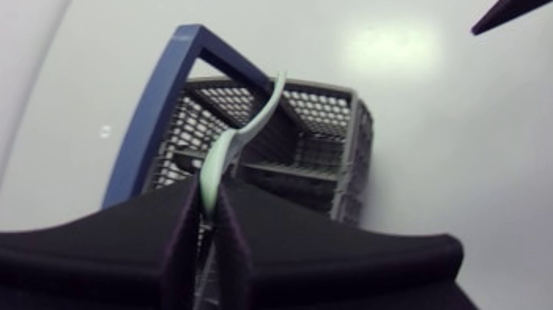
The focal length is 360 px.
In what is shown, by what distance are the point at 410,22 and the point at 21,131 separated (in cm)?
66.4

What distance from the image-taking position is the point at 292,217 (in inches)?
2.70

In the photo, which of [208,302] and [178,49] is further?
[208,302]

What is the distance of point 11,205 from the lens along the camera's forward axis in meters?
0.505

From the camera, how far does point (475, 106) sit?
30.4 cm

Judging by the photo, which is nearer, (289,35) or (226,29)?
(289,35)

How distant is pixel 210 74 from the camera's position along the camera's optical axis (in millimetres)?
421

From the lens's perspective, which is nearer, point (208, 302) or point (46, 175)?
point (208, 302)

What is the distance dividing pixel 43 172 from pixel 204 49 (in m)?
0.471

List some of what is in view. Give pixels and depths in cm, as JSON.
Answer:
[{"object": "basket", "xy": [323, 147], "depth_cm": 34.3}]

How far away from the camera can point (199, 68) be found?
43.0 cm

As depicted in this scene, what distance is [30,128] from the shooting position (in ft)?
1.769

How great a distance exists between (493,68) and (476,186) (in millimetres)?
116

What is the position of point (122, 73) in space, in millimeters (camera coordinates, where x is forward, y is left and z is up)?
(482, 227, 118)

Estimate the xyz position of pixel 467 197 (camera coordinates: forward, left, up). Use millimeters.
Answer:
(290, -173, -45)

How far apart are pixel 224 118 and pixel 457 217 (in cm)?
23.4

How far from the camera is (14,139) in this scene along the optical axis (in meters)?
0.566

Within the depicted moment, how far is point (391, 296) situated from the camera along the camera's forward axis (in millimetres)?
47
